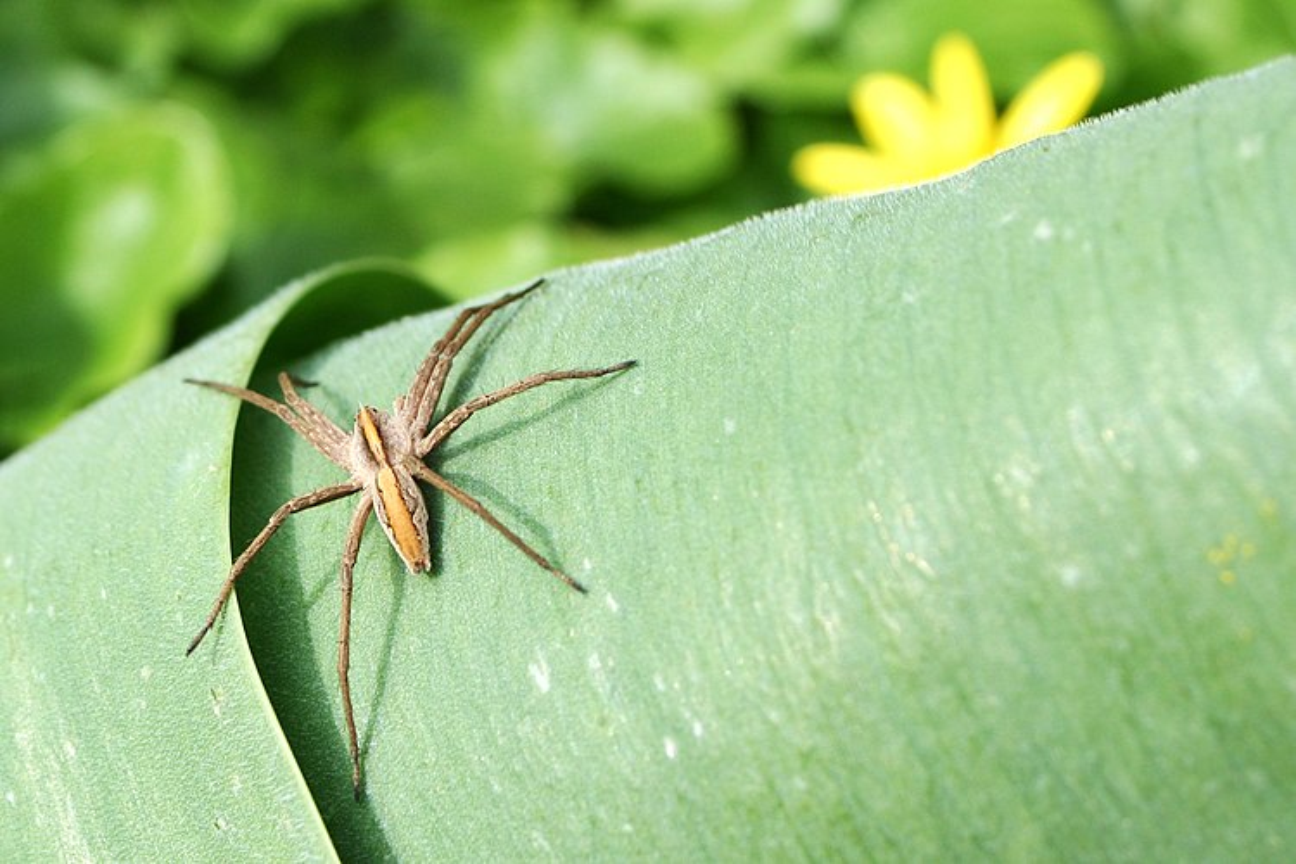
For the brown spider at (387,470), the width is 3.4 cm.
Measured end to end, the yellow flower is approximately 3.7 cm.
